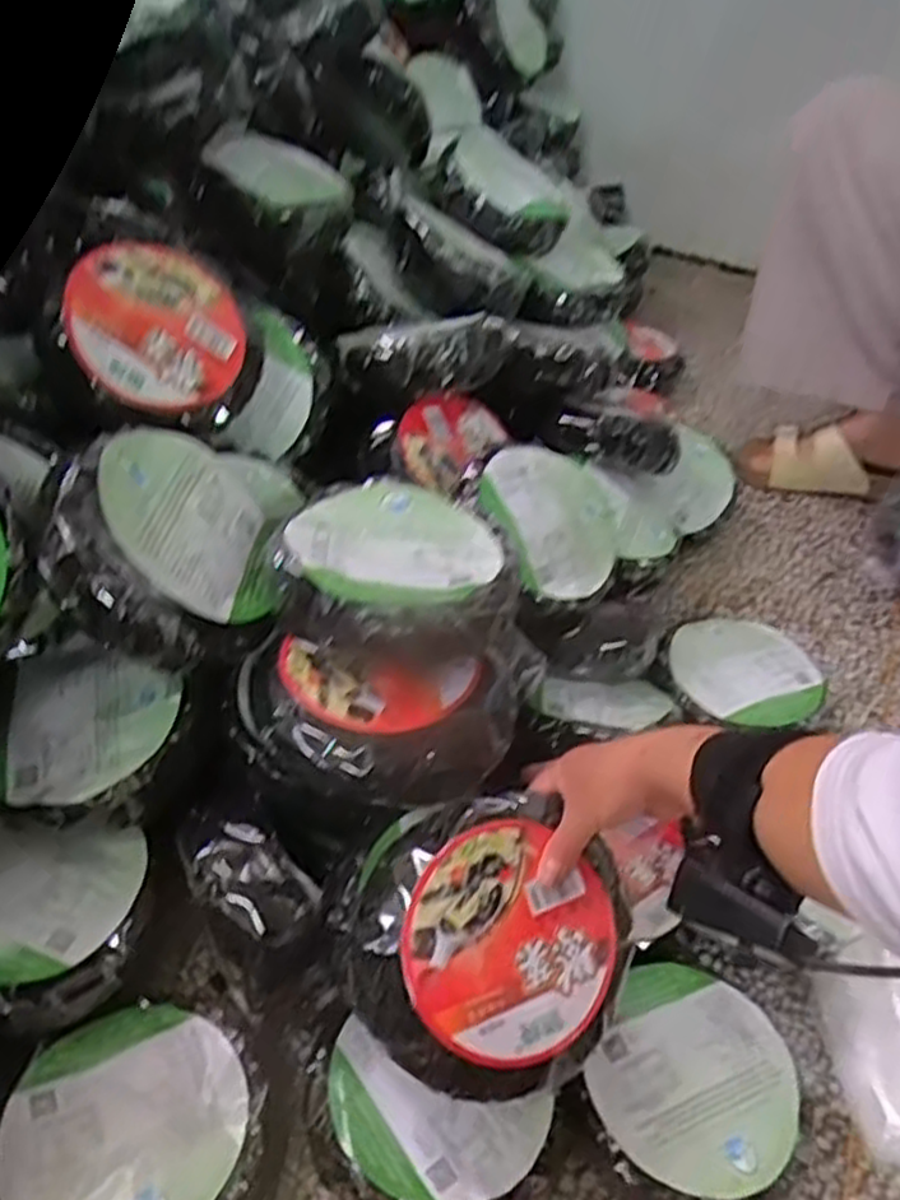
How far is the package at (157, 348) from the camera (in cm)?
72.3
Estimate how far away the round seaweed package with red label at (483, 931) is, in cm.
55.8
